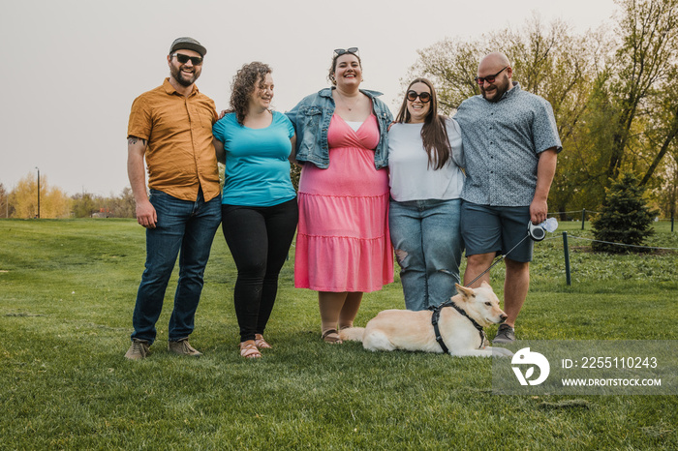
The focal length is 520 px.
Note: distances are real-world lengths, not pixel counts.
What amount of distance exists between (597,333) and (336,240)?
2962 millimetres

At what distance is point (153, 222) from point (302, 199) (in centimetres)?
136

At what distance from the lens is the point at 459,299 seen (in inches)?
165

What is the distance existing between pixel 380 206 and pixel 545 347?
181 centimetres

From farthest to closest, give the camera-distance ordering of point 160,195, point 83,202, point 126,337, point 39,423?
point 83,202 → point 126,337 → point 160,195 → point 39,423

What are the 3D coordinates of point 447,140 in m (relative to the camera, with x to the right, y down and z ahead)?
(0.95, -0.74, 4.58)

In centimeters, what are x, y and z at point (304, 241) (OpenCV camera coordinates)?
(-31, 15, 479)

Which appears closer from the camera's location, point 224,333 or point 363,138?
point 363,138

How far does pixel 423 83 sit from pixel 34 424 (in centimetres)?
380

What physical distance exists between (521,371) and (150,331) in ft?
9.26

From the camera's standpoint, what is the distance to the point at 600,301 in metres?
8.30

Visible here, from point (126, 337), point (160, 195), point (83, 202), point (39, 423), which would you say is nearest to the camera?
point (39, 423)

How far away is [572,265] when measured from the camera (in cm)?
1364

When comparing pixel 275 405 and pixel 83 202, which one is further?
pixel 83 202

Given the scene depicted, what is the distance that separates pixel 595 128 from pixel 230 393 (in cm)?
2488

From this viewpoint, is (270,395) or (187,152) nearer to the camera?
(270,395)

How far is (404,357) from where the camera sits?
3930 mm

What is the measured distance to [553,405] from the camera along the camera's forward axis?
2.77 m

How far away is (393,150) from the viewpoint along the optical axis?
15.5ft

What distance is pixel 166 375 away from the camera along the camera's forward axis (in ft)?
11.6

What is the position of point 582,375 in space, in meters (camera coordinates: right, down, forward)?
(1.54, 0.95, 3.31)

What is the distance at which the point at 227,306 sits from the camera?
981cm

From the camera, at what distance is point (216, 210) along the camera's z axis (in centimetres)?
429
